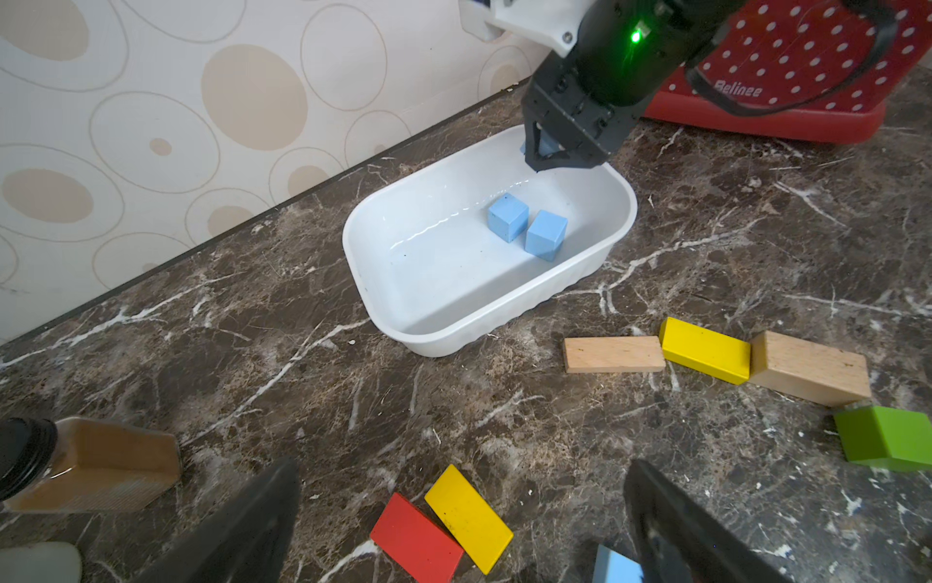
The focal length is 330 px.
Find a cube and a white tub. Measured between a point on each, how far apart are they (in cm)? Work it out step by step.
Cube: at (548, 227), depth ~ 31.3 cm
White tub: at (444, 282), depth ~ 33.2 cm
Difference across the image ~ 11.2 cm
Depth difference = 33.2 - 31.3 = 1.9 cm
Distance = sqrt(difference across the image**2 + depth difference**2) = sqrt(11.2**2 + 1.9**2) = 11.4 cm
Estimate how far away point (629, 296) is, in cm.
30.3
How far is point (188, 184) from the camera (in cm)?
38.9
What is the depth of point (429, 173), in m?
0.326
